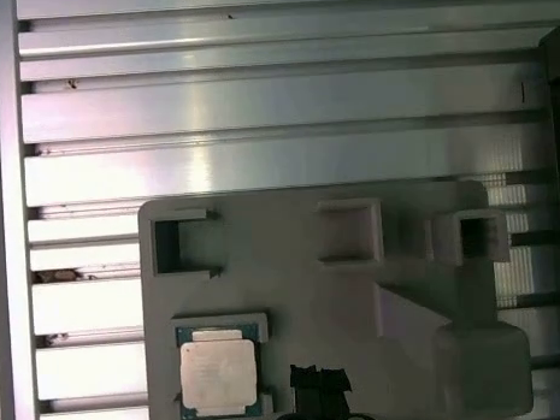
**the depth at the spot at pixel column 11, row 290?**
29.6 cm

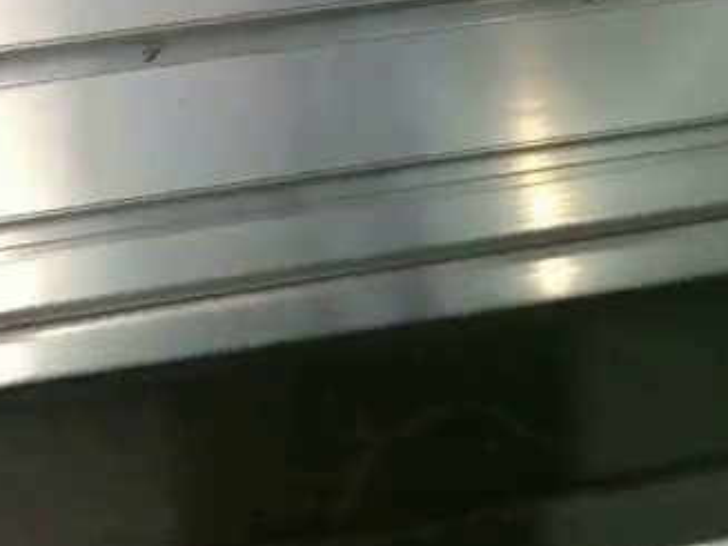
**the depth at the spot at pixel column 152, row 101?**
21.8 cm

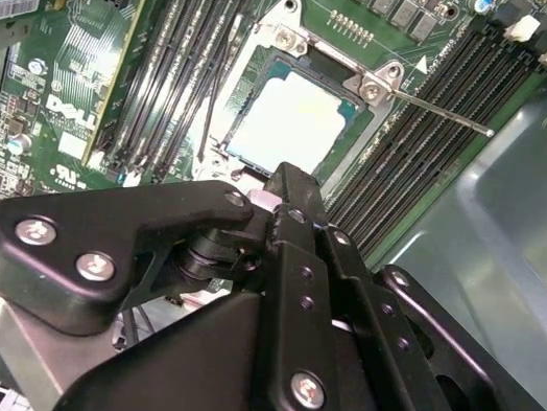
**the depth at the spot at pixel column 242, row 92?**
20.3 cm

